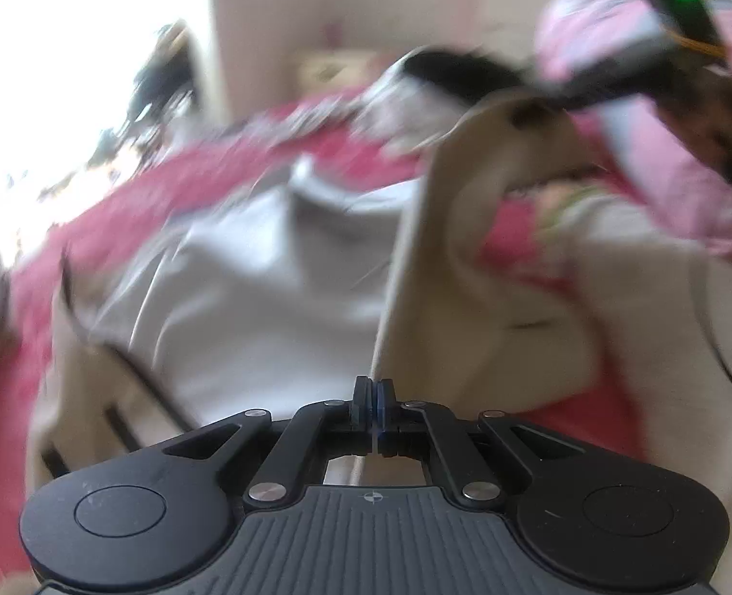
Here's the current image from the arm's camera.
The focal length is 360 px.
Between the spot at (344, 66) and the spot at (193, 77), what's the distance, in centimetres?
84.6 cm
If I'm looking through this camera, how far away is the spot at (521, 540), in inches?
1.9 in
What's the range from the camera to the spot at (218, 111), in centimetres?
146.4 cm
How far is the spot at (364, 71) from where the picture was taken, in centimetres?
119.5 cm
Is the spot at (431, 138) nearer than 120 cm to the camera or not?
Yep
